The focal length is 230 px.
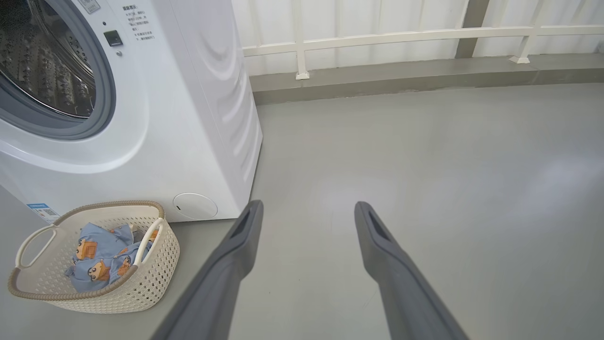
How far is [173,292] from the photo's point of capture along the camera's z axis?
488 mm

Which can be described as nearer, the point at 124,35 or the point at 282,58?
the point at 124,35

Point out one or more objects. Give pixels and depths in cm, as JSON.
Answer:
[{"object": "basket", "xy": [155, 269], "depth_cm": 45.7}, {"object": "white railing", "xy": [392, 38], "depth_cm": 107.8}]

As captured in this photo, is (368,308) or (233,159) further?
(233,159)

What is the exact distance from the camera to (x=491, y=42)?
3.801 feet

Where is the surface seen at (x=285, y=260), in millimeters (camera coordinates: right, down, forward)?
(-35, 206, 518)

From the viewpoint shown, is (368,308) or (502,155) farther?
(502,155)

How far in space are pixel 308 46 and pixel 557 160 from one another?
3.369 ft

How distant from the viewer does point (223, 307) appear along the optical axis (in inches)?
2.42

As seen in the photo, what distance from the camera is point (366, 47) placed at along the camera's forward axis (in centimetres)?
123.7

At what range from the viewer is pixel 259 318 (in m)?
0.431

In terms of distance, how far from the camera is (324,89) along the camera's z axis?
1115 millimetres

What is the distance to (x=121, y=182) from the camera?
51.6cm

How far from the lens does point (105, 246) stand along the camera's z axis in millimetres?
486

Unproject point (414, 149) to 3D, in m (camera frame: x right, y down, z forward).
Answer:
(0.373, -0.059, 0.763)

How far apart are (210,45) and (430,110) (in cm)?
85.7

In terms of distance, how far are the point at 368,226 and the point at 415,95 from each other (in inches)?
45.17

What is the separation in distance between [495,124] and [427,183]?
1.448 feet
